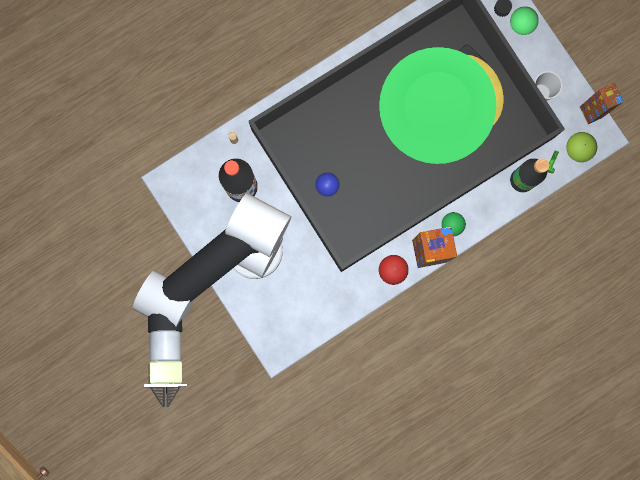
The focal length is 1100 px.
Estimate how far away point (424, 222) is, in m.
2.60
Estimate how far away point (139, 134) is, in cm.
322.6
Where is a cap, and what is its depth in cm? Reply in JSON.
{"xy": [503, 7], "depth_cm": 261.5}
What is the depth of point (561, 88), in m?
2.54
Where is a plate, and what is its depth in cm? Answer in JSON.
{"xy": [437, 105], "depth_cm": 253.3}
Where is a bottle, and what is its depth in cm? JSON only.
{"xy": [237, 179], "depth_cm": 237.0}
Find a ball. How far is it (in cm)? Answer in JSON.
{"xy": [327, 184], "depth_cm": 254.5}
